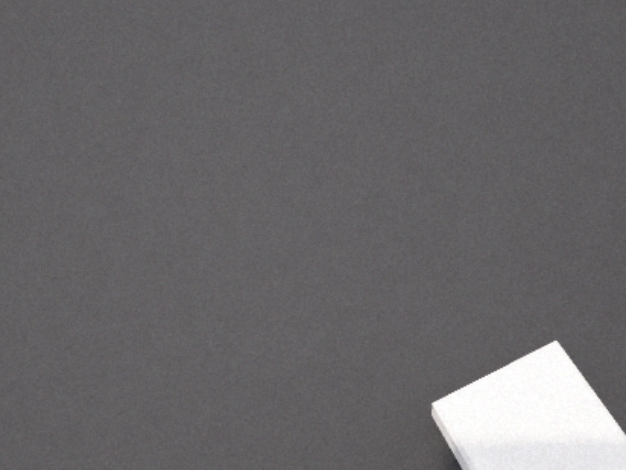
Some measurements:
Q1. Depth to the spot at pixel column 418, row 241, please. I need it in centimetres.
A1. Approximately 15.3 cm.

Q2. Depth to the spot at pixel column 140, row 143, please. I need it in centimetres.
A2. Approximately 18.5 cm.

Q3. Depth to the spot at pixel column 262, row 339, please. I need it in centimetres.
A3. Approximately 14.7 cm.

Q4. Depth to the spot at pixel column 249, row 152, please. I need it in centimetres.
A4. Approximately 17.5 cm.

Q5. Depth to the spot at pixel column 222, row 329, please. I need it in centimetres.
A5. Approximately 15.1 cm.

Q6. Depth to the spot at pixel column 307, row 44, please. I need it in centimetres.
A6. Approximately 19.1 cm.

